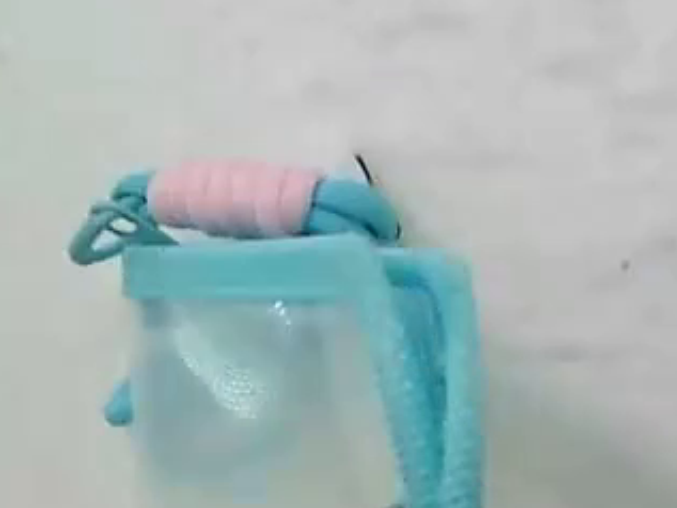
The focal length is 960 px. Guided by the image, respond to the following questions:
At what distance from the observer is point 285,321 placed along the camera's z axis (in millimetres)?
177

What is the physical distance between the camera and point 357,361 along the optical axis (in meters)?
0.169

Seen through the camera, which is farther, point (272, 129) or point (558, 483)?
point (272, 129)

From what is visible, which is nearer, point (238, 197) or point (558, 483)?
point (238, 197)

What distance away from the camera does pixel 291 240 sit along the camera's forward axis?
0.147 m

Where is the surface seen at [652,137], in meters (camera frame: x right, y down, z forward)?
(0.056, -0.021, 0.170)

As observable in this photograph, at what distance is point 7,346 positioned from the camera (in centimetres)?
25.9

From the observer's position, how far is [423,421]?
11.9 centimetres

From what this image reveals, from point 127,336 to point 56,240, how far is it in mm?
32

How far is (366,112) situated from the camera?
20.2 centimetres

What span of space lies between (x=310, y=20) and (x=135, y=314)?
71 millimetres

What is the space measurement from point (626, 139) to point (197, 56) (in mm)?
101

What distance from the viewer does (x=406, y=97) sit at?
0.197 meters

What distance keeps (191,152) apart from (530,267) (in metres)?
0.086

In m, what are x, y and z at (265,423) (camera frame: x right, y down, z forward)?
(-0.014, 0.032, 0.182)

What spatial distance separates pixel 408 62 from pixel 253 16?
4.0 centimetres

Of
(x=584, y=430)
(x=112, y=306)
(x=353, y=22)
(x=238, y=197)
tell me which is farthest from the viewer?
(x=112, y=306)

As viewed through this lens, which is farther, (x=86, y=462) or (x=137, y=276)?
(x=86, y=462)

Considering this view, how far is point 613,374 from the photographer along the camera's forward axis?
17.3 cm

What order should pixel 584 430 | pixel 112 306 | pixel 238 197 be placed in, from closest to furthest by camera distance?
1. pixel 238 197
2. pixel 584 430
3. pixel 112 306

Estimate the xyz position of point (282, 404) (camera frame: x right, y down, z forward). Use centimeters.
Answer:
(-1.0, 2.8, 17.9)

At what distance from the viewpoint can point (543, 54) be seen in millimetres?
181

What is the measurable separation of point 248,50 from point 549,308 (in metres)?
0.089
